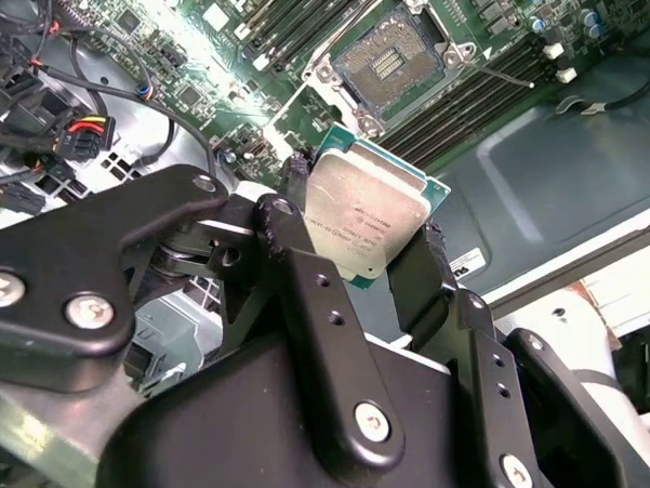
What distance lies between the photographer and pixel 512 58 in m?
0.281

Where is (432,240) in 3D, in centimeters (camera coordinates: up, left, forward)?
(0.1, -3.7, 14.6)

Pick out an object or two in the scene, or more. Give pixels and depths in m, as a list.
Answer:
- cpu (370,208): 0.145 m

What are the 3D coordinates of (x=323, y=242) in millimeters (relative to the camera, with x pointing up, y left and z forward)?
(0, 0, 153)

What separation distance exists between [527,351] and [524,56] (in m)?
0.244

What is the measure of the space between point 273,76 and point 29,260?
0.852 feet

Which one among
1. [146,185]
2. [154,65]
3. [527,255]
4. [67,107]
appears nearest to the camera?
[146,185]

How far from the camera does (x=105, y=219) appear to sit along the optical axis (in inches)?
3.19

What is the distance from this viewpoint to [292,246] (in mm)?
100

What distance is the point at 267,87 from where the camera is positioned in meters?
0.300

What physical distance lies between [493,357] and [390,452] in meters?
0.046

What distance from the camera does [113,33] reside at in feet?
0.918

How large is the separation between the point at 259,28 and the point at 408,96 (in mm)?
111

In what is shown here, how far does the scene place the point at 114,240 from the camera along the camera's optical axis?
78 mm

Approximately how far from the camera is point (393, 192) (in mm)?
141

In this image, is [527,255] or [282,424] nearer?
[282,424]

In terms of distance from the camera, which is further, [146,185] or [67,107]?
[67,107]

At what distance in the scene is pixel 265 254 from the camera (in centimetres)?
10.2
